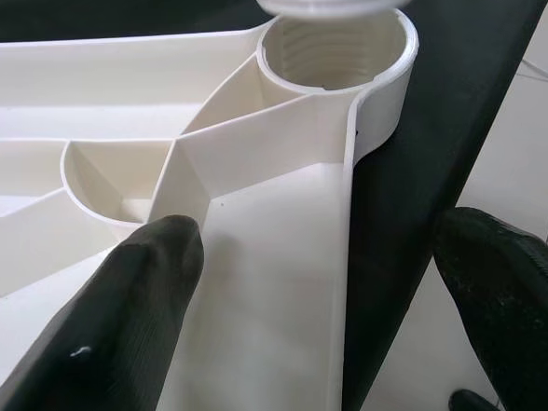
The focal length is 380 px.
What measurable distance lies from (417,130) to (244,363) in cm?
9.8

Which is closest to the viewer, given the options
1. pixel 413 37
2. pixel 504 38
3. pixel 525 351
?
pixel 525 351

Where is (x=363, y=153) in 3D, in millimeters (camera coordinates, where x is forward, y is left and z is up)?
(130, -31, 18)

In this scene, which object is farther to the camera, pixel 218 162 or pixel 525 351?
pixel 218 162

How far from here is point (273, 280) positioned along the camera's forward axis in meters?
0.114

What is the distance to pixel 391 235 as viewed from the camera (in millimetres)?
114

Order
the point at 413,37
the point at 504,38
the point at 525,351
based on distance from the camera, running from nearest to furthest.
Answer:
the point at 525,351 → the point at 413,37 → the point at 504,38

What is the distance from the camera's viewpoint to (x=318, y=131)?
0.117m

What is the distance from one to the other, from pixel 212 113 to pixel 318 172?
0.137 ft

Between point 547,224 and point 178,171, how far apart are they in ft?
3.034

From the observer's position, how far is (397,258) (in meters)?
0.109

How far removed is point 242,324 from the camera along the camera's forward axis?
10.8cm

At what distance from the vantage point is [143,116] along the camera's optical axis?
171mm

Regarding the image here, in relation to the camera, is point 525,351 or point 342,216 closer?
point 525,351

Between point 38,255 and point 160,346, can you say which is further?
point 38,255

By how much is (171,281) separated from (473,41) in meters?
0.159

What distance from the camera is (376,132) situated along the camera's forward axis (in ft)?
0.407

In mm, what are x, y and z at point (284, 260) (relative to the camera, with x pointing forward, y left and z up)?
(117, -3, -17)

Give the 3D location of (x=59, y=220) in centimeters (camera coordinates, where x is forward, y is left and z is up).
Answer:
(12.1, 6.8, -0.5)

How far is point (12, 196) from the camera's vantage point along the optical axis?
0.501 ft

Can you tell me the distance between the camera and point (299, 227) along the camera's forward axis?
0.122 m

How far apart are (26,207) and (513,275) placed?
13.1cm

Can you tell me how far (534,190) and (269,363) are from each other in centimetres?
95.3
